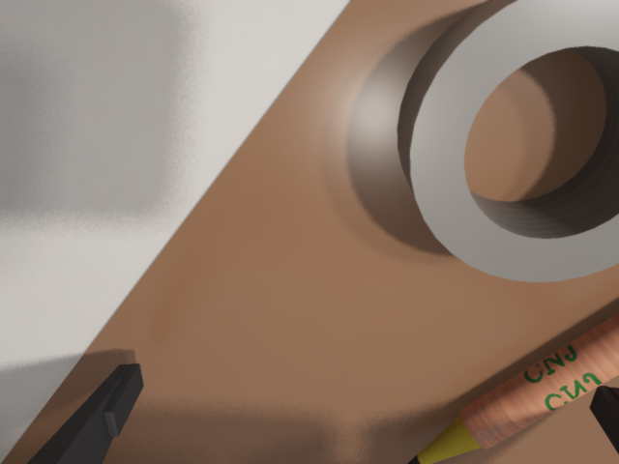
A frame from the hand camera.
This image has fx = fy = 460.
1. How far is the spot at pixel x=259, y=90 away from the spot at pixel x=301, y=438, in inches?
Straight line: 3.8 in.
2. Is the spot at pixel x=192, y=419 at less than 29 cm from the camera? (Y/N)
Y
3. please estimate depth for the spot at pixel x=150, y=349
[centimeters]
Its depth is about 12.2 cm.
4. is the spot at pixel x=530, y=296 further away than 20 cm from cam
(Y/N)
N
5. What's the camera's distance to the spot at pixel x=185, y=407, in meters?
0.130 m.
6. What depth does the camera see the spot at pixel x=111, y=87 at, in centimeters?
Looks like 9.6 cm.
